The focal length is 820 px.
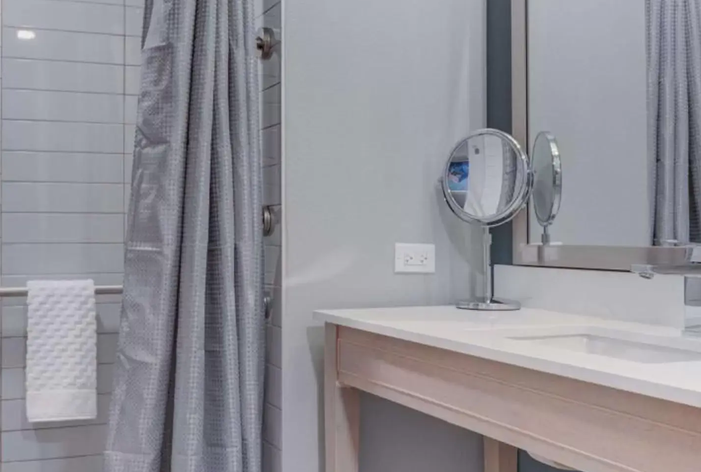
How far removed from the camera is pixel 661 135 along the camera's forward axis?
1.79 metres

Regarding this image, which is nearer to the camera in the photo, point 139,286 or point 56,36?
point 139,286

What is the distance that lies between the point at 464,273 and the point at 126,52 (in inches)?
53.2

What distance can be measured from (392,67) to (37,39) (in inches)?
48.1

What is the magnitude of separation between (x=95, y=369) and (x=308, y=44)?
1203 millimetres

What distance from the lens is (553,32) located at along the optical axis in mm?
2057

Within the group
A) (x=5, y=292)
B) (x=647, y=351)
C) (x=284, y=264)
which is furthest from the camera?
(x=5, y=292)

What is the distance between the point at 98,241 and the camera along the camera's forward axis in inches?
104

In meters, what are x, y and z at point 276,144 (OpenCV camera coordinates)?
(-0.19, -0.22, 2.01)

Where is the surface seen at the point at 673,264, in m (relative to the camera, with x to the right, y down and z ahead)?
(0.65, 0.06, 1.78)

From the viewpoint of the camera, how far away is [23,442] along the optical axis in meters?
2.52

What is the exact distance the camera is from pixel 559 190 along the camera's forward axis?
2049 mm

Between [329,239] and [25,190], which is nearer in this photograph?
[329,239]

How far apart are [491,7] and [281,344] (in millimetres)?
1051

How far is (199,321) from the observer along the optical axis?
183cm

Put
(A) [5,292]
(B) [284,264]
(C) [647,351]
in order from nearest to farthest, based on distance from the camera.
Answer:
(C) [647,351] → (B) [284,264] → (A) [5,292]

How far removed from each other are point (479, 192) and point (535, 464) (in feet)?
2.25

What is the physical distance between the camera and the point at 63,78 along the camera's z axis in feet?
8.53

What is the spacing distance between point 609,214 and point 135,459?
120 centimetres

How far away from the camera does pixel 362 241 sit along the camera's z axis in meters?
2.05

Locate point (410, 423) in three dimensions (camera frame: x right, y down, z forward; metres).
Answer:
(0.15, 0.47, 2.10)

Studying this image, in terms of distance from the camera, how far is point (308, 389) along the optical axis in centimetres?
200

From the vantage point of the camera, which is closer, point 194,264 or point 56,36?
point 194,264
